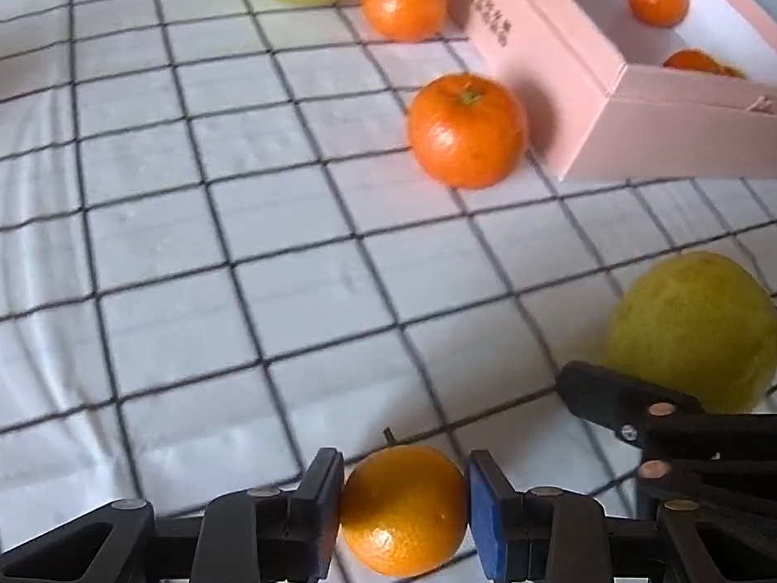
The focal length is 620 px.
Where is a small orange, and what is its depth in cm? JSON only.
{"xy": [462, 125], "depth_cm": 21.7}
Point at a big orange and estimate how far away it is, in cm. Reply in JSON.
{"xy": [403, 499], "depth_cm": 13.1}
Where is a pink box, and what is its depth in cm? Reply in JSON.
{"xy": [609, 114], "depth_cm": 22.9}
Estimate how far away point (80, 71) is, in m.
0.239
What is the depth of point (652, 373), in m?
0.171
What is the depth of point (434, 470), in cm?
13.7
